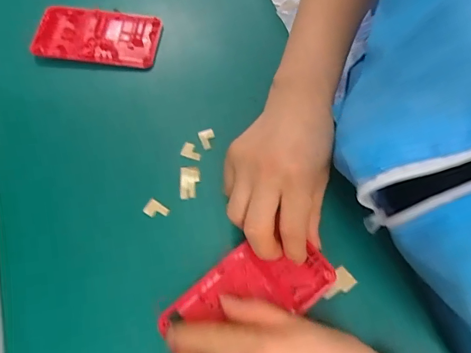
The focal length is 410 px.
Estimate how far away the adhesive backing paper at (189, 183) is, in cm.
35.3
